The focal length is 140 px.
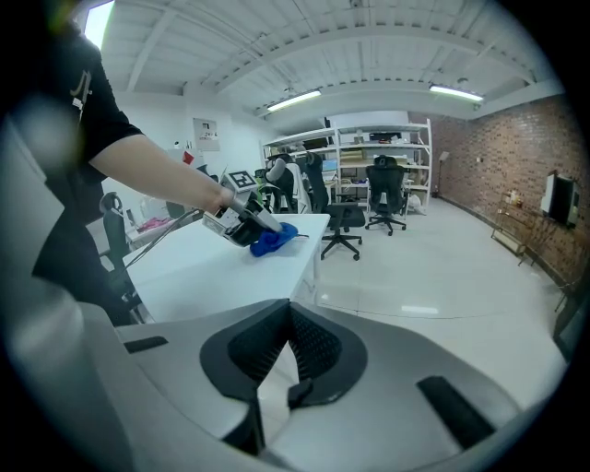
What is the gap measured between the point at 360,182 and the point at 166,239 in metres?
3.187

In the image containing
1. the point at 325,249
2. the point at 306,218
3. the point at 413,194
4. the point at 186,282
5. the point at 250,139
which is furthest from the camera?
the point at 250,139

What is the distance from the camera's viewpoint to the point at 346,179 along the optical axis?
109.97 inches

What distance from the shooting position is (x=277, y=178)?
1530 millimetres

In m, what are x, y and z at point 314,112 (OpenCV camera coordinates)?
(0.528, -3.018, 2.878)

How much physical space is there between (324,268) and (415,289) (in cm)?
88.8

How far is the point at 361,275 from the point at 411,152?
3282 millimetres

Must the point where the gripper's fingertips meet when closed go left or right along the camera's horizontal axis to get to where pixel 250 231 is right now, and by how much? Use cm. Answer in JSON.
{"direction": "left", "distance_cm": 9.7}

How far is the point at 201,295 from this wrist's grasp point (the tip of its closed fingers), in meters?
0.231

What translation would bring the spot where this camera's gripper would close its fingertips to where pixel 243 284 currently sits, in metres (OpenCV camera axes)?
(-0.094, 0.053, 0.154)

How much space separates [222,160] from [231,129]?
743mm

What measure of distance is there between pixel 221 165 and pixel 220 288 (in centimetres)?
267.2

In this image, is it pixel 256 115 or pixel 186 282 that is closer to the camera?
pixel 186 282

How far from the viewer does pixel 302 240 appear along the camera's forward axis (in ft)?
1.328

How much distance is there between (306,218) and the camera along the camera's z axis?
1.870 ft

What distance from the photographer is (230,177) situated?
27.7 cm

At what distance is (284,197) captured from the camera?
1773 mm

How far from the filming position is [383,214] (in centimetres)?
181.1

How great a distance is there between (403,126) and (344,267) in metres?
3.136

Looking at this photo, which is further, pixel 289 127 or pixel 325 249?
pixel 289 127

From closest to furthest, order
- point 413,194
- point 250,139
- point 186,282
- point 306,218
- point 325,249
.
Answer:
point 186,282 → point 306,218 → point 325,249 → point 413,194 → point 250,139

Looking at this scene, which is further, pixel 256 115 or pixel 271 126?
pixel 271 126

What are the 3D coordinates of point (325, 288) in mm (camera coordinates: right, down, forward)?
(282, 501, 1163)

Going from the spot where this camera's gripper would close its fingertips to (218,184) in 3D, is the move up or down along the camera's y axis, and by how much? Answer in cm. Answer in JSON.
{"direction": "up", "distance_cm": 15.4}

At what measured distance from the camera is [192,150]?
142.3 cm

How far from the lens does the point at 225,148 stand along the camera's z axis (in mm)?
2250

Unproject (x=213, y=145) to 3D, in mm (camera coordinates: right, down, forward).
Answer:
(-1408, -1510, 1996)
